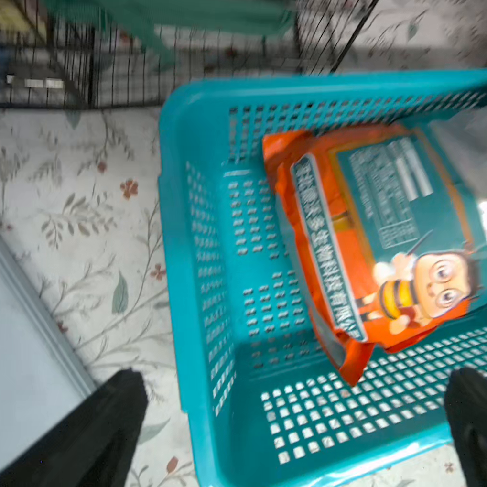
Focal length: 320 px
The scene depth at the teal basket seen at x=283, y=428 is 9.4 inches.
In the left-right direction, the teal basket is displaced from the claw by 0.2 inches to the left.
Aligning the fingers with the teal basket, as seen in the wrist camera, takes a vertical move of 6.4 inches down.
